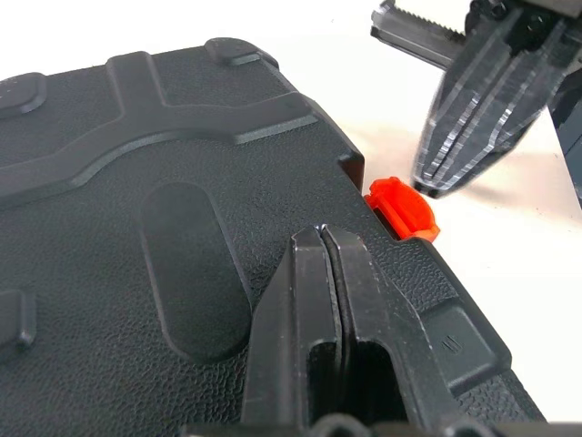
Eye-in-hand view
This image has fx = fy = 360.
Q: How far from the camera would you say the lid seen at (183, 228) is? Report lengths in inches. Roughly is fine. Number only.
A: 4
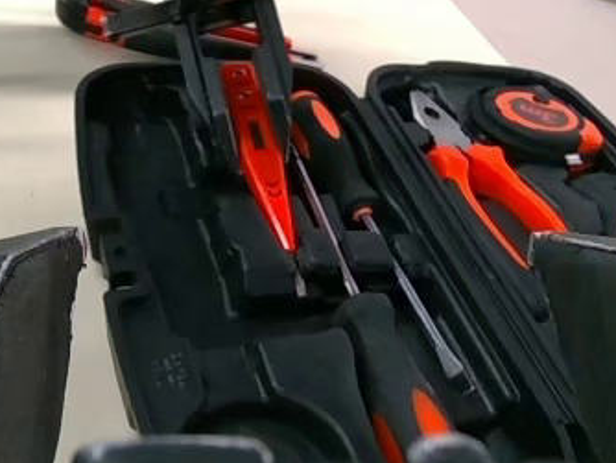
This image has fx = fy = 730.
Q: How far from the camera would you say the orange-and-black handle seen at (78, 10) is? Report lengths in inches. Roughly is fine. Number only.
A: 15
